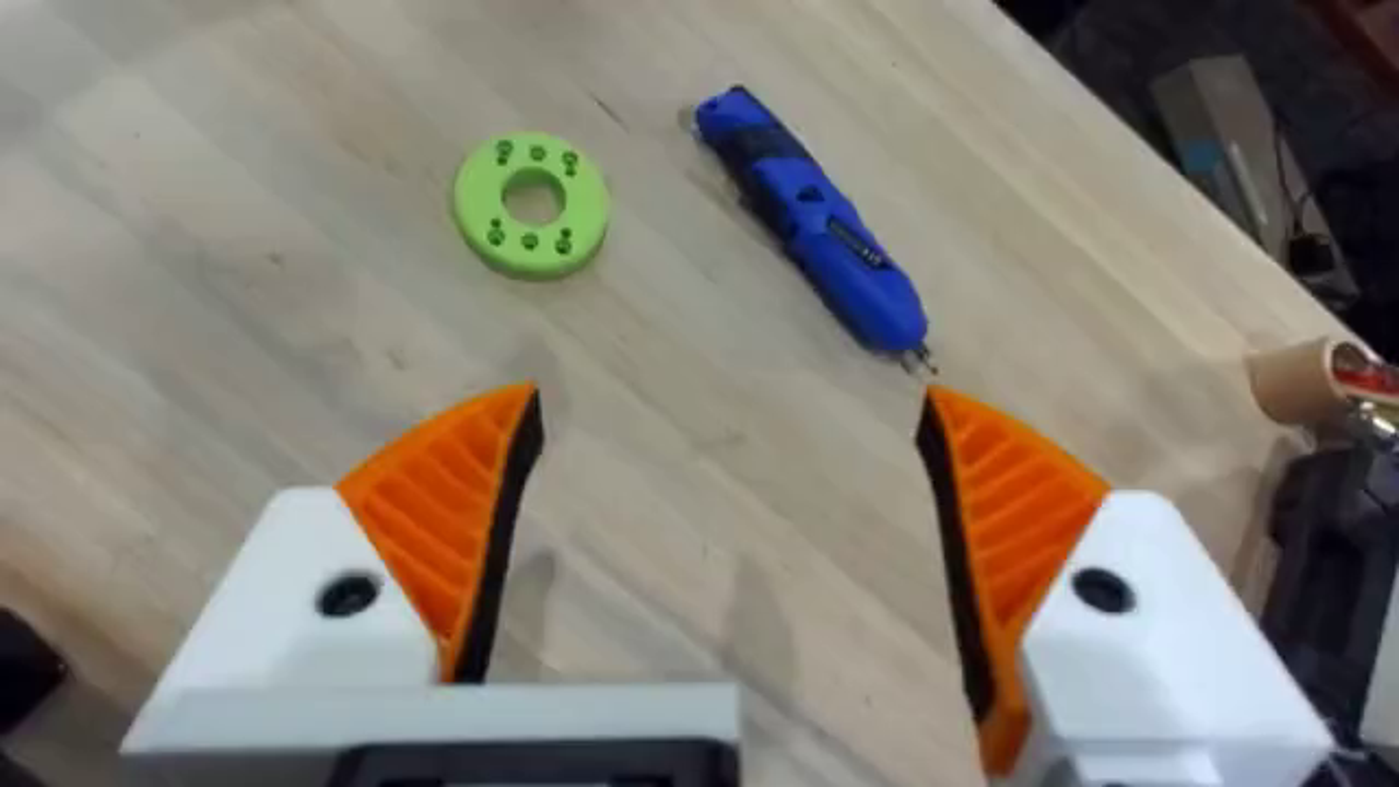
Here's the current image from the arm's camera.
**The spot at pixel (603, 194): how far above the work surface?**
19 mm

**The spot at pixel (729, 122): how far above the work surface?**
30 mm

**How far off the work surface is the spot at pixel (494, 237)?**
15 mm

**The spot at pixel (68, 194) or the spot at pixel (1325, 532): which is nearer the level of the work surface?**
the spot at pixel (68, 194)

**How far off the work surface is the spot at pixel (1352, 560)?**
48 mm

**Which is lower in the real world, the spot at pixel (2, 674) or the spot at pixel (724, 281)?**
the spot at pixel (724, 281)

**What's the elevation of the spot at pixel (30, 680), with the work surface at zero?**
16 mm

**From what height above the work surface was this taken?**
457 mm

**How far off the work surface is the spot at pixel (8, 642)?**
22 mm

